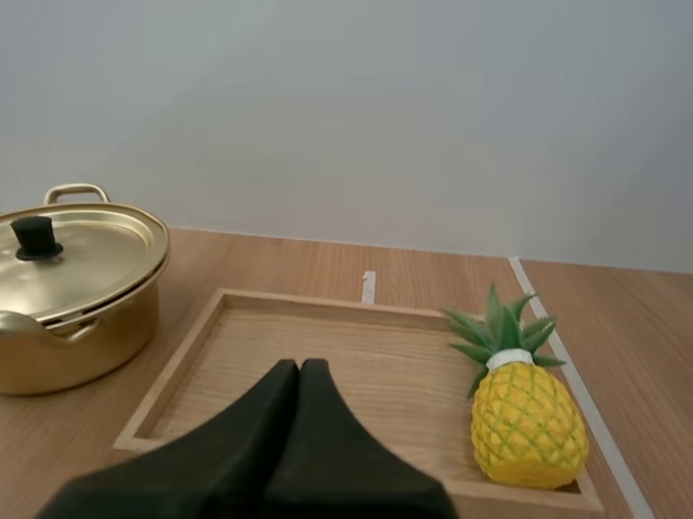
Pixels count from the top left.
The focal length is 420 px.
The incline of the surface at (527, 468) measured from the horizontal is 89°.
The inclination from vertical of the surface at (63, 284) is 81°.
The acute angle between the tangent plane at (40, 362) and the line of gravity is 16°.
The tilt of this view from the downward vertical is 60°.
